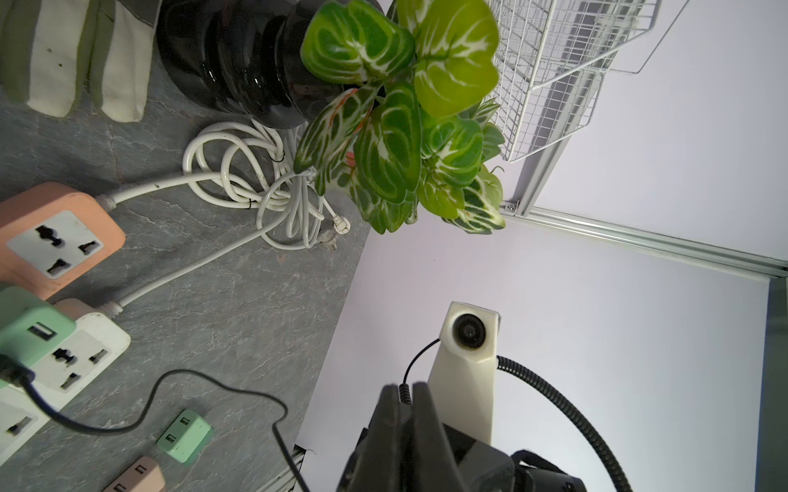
The left/right gap between the gripper fingers and the leafy plant measures 0.7 inches left.
The along-axis distance from the fingertips to the leafy plant works out to 3.1 inches.
Centering the tool tip on the black pot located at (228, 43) calls for a sideways translation of 5.0 inches left.
The green adapter located at (187, 434) lies ahead of the gripper tips, along the gripper axis, by 5.1 inches.
In the gripper's forward direction, the gap from the tips to the black pot measures 7.3 inches.
In the left-right direction, the green adapter located at (187, 434) is displaced from the claw by 9.6 inches left.
From the hand camera's perspective, the leafy plant is offset from the gripper centerline by 4.1 inches up.
Aligning the fingers with the green adapter located at (187, 434), as seen in the wrist camera, takes a vertical move of 9.6 inches down.
